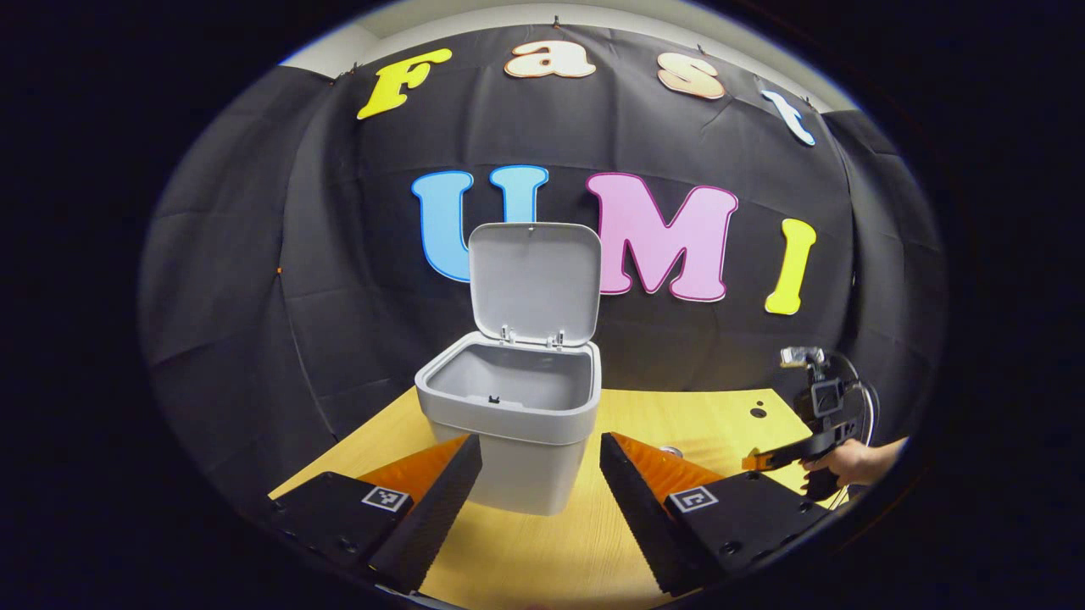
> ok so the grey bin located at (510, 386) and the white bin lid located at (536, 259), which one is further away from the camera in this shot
the grey bin
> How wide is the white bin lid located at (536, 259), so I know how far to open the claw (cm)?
19.4cm
